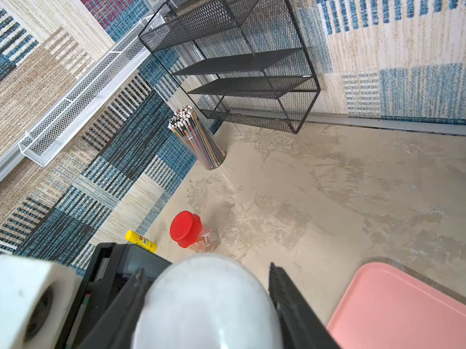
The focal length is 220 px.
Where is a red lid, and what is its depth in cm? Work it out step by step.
Position in the image: (185, 230)
Edge pixels: (171, 222), (198, 235)
Size in the image = √((198 - 171)² + (235 - 222)²) = 30 px
True size ≈ 6.9 cm
Depth = focal length × true size / size in the image = 220 × 6.9 / 30 = 50.6 cm
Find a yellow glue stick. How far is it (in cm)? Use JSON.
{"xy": [132, 236], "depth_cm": 59.0}
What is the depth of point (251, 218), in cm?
52.1
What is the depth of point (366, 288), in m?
0.334
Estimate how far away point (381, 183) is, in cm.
40.9
